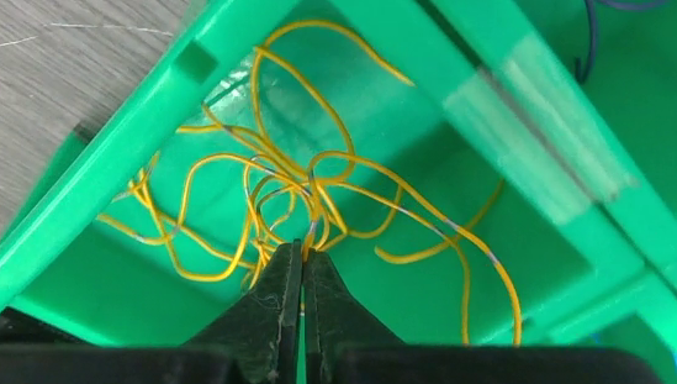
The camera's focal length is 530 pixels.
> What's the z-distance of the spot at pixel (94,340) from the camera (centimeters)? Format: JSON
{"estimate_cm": 19.2}
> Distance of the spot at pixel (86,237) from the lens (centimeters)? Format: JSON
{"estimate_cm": 21.1}
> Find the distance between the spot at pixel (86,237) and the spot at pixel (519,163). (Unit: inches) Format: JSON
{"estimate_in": 6.7}
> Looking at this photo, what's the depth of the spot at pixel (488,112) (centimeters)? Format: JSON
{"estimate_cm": 11.0}
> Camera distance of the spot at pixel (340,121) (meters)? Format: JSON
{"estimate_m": 0.193}
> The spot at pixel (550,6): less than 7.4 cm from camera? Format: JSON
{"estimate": false}
